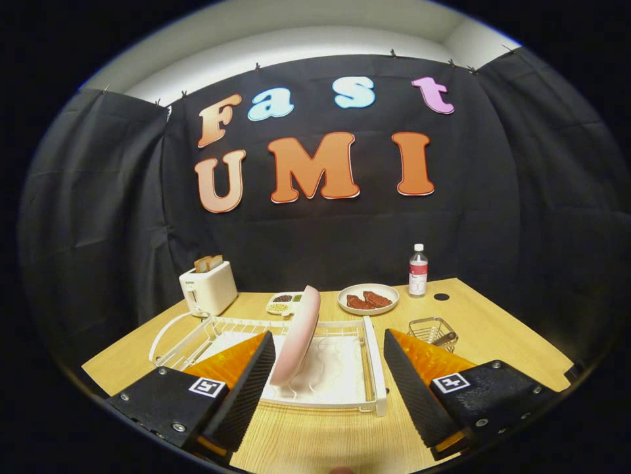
> How far is the point at [194, 164] from me, looking through this camera (cm)? Reply in plain English.
The point at [194, 164] sits 89.3 centimeters from the camera.
> Give a pixel on the round white plate, and its distance along the optical axis in cm.
[368, 299], 65.3 centimeters
> Is a cream toaster visible? Return a boolean.
True
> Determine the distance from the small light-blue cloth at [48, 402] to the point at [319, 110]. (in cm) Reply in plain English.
I can't spot any small light-blue cloth.
> Find the small divided dish and give the pixel.
[284, 303]
